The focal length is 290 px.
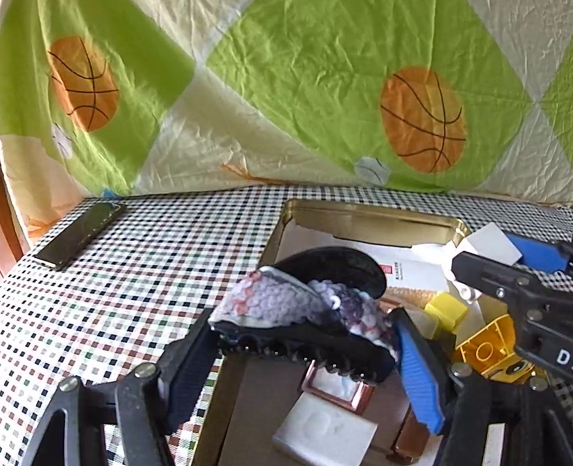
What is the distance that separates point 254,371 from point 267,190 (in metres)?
0.307

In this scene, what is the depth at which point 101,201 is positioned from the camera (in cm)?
41.2

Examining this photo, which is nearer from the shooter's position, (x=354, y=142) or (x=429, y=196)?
(x=354, y=142)

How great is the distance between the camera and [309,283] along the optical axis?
0.105 meters

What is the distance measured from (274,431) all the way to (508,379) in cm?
15.3

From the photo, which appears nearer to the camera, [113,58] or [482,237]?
[482,237]

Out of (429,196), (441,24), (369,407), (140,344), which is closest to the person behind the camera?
(369,407)

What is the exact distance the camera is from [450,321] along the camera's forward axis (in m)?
0.175

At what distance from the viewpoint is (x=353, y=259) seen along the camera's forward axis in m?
0.101

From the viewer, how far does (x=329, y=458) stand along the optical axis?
107 mm

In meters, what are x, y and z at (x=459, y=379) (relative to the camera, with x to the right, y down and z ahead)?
(0.049, 0.042, 0.063)

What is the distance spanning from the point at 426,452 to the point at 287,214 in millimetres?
243

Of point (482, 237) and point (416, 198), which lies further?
point (416, 198)

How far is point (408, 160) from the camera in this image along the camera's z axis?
0.390m

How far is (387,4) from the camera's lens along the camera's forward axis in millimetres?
269

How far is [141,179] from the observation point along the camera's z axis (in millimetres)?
391

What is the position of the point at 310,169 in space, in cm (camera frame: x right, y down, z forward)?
(3.6, -9.7, 42.8)

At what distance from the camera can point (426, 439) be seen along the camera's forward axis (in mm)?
110

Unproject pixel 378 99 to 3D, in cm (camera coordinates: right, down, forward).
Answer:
(12.2, -18.2, 34.3)

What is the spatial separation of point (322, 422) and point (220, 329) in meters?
0.081

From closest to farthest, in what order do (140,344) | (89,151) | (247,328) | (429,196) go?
(247,328) → (140,344) → (89,151) → (429,196)

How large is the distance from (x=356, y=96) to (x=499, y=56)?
0.264 meters

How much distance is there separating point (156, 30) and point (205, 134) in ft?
0.582
